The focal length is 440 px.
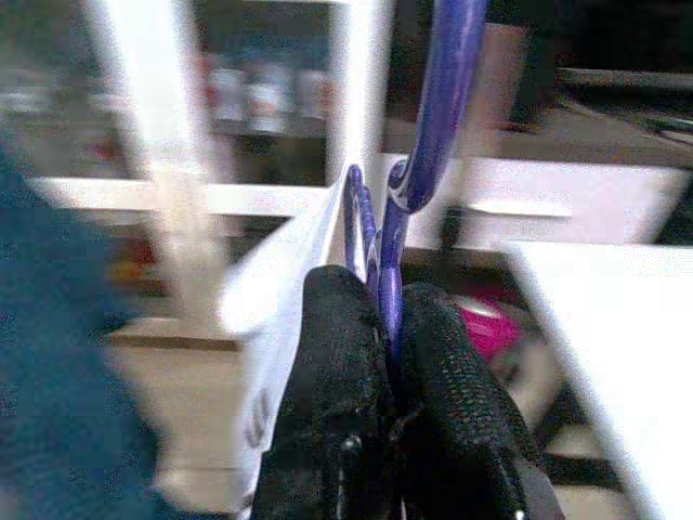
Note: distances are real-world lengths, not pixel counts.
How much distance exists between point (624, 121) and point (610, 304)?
0.753 metres

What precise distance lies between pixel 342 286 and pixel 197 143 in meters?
0.783

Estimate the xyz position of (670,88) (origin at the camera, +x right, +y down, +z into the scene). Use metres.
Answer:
(0.664, -0.344, 0.905)

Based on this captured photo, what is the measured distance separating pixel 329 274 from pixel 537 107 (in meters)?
0.855

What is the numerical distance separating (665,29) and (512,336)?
0.679m

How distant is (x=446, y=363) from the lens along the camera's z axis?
6.5cm

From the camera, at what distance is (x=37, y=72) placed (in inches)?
32.37

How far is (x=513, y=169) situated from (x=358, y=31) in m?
0.388

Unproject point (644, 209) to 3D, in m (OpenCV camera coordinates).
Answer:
(0.601, -0.092, 0.888)

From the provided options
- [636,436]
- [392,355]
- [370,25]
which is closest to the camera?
[392,355]

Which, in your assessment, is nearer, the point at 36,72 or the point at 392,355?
the point at 392,355

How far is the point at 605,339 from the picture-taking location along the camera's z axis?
269 millimetres

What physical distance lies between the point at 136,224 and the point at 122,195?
101 millimetres

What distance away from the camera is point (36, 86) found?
83.1 centimetres

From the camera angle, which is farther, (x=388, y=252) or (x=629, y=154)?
(x=629, y=154)

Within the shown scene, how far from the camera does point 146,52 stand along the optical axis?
68.9cm

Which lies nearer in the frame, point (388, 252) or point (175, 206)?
point (388, 252)

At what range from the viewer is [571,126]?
2.799 ft

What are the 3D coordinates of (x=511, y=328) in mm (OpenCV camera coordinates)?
(372, 169, 999)

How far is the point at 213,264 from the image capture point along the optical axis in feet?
3.130

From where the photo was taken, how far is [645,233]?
3.014ft

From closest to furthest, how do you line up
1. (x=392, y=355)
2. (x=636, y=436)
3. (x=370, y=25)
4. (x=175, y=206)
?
(x=392, y=355) → (x=636, y=436) → (x=370, y=25) → (x=175, y=206)

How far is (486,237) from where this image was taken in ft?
3.034
